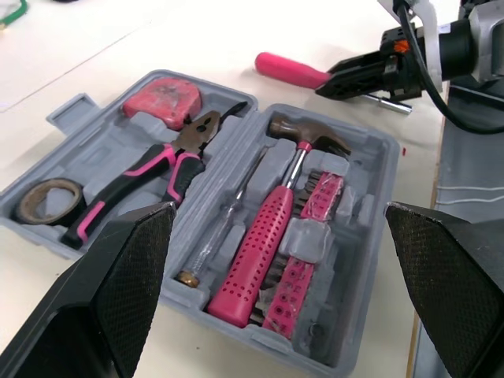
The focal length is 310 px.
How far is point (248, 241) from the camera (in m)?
0.199
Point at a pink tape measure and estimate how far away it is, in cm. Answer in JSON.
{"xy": [161, 98], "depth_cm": 28.1}
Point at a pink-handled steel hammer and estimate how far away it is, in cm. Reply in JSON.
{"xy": [272, 237], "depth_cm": 20.2}
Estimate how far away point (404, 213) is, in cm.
9.3
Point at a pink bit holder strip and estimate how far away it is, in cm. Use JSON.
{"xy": [291, 290], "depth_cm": 18.1}
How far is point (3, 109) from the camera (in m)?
0.291
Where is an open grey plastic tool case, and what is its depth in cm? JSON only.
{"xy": [95, 138], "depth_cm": 25.8}
